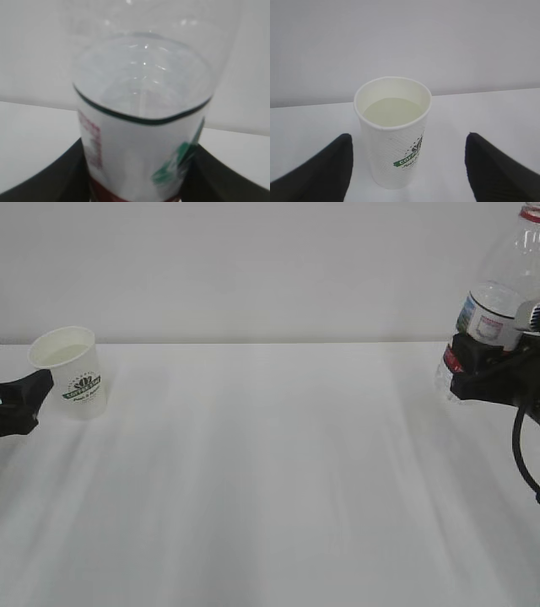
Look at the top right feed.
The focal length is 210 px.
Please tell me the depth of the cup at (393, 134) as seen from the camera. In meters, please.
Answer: 0.181 m
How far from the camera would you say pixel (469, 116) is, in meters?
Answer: 0.371 m
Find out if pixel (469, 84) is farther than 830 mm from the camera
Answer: no
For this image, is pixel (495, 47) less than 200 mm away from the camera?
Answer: no
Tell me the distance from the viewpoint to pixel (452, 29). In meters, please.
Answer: 0.364 m
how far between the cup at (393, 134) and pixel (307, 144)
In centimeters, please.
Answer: 18.8 cm
